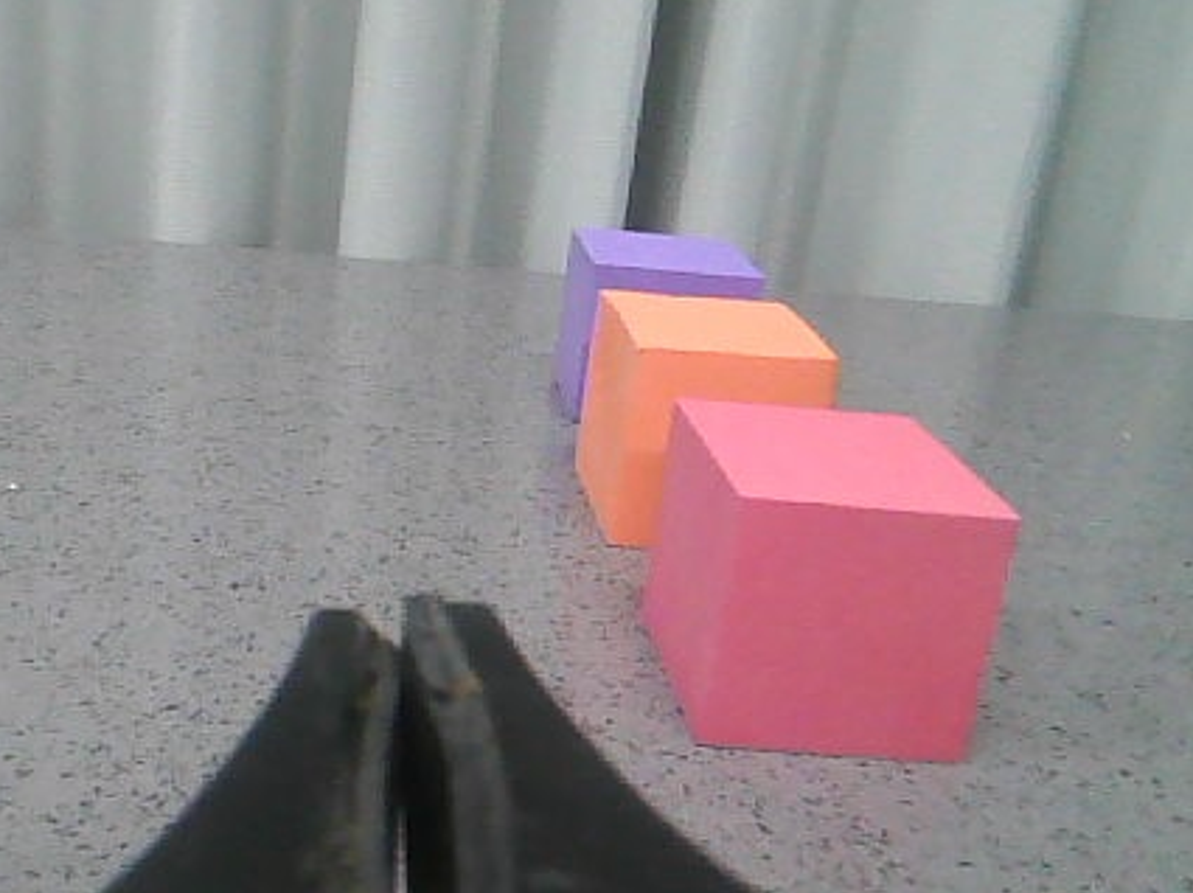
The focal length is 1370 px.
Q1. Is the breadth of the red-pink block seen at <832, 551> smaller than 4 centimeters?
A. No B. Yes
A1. A

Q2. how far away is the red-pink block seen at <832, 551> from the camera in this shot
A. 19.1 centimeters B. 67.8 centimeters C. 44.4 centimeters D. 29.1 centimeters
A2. D

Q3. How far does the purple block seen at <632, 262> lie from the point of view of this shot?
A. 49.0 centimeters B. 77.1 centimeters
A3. A

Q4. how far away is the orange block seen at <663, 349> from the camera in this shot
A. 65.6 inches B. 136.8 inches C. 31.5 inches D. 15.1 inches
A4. D

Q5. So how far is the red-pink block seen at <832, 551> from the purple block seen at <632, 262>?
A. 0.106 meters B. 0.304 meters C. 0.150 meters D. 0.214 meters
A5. D

